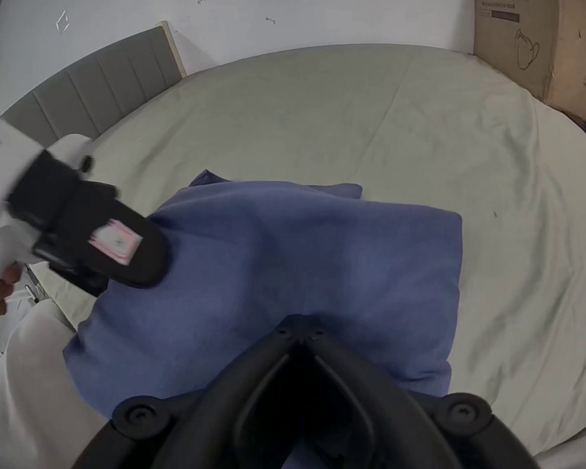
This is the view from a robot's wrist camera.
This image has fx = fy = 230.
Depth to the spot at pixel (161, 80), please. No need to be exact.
Approximately 92 cm

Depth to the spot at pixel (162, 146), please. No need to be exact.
Approximately 35 cm

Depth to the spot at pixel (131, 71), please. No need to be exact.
Approximately 74 cm

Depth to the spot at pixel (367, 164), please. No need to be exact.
Approximately 21 cm

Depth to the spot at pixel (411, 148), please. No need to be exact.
Approximately 22 cm

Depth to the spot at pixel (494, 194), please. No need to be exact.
Approximately 16 cm

